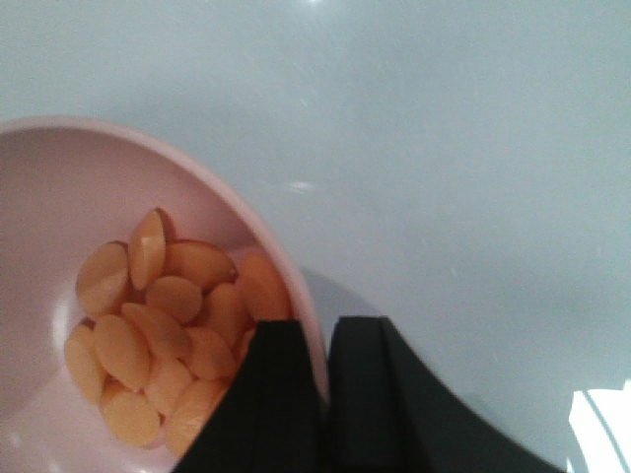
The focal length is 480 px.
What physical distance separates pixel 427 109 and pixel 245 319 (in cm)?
9.7

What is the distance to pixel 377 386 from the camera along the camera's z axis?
9.7 centimetres

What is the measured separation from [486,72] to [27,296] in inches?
6.69

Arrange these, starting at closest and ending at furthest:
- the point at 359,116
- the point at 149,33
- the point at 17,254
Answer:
the point at 17,254 → the point at 359,116 → the point at 149,33

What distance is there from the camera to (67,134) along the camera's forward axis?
0.134 metres

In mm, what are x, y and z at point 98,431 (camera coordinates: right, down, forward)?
(-75, 70, 165)

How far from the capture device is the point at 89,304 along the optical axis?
0.159 m

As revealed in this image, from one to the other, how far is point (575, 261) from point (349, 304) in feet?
0.253

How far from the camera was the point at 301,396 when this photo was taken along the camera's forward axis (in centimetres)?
9.1

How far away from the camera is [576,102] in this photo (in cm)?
15.8

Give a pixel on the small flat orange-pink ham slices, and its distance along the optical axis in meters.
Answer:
(162, 330), 0.158 meters

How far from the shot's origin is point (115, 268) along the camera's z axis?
15.9cm

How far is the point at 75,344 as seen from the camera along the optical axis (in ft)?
0.522

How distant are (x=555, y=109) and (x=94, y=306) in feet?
0.540

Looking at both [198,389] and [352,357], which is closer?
[352,357]

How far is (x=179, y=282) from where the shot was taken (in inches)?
6.22

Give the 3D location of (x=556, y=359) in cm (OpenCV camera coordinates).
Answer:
(7.7, 4.3, 15.8)

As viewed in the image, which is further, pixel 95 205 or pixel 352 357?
pixel 95 205
